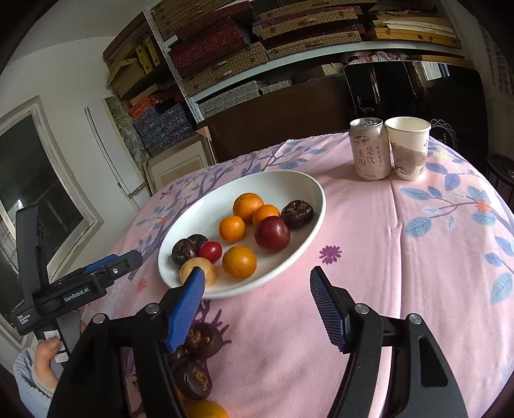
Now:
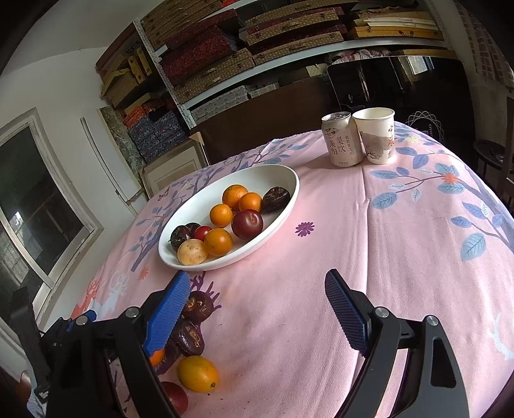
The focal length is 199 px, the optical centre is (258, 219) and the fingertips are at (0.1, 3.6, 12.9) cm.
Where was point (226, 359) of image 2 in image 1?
[237, 402]
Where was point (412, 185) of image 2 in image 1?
[445, 210]
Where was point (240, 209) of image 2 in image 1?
[255, 224]
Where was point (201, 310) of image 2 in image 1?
[208, 348]
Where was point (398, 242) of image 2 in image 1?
[433, 280]
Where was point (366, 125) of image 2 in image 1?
[400, 136]
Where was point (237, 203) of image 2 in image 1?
[251, 216]
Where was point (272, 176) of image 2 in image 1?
[293, 186]
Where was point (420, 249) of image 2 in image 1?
[454, 289]
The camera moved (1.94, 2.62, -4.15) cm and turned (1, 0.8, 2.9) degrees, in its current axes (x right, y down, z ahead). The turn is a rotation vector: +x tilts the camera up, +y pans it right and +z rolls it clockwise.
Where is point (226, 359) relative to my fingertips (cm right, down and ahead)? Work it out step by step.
In image 1: (237, 402)
Lens distortion: too large to triangulate
Depth by eye: about 15.3 cm
Right of the camera: about -3.0 cm
Down from the camera: about 13.3 cm
From the fingertips = (right, down, depth) - fingertips = (-3.0, 13.3, 15.3) - (0.1, 3.6, 12.9) = (-3.1, 9.7, 2.4) cm
Between the fingers? no
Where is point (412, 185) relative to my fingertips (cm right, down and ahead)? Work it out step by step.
In image 1: (445, 210)
Lens distortion: too large to triangulate
Depth by eye: about 20.4 cm
Right of the camera: about 20.6 cm
Down from the camera: about -4.6 cm
From the fingertips = (right, down, depth) - fingertips = (20.6, -4.6, 20.4) - (0.1, 3.6, 12.9) = (20.5, -8.2, 7.5) cm
Between the fingers? no
